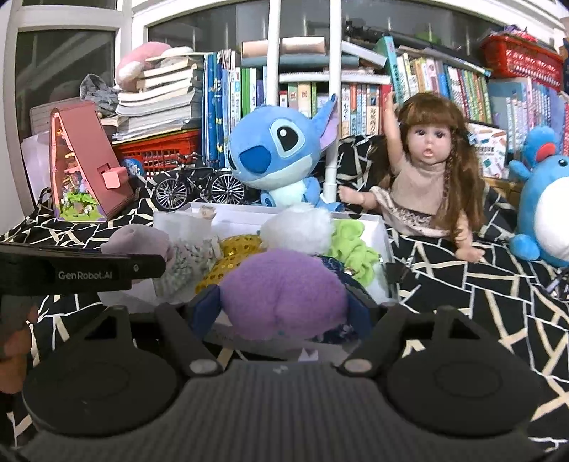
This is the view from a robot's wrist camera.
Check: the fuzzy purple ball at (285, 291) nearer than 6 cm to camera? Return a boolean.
false
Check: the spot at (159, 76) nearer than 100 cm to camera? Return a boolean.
true
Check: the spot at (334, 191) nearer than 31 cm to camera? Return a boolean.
false
